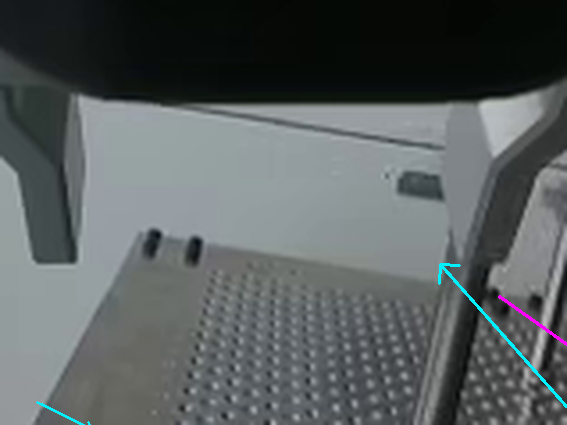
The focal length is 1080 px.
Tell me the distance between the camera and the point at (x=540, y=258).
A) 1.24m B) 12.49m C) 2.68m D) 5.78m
A)
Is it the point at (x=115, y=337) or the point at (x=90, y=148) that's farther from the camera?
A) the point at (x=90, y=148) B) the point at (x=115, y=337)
A)
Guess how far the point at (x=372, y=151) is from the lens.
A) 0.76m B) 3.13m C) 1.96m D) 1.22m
D)
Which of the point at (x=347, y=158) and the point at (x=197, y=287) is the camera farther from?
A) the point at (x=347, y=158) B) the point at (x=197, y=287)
A)
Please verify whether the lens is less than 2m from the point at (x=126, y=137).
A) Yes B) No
A)
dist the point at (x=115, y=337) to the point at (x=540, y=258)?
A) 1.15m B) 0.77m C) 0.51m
B)
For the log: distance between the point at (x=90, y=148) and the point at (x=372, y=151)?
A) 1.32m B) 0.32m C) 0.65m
B)
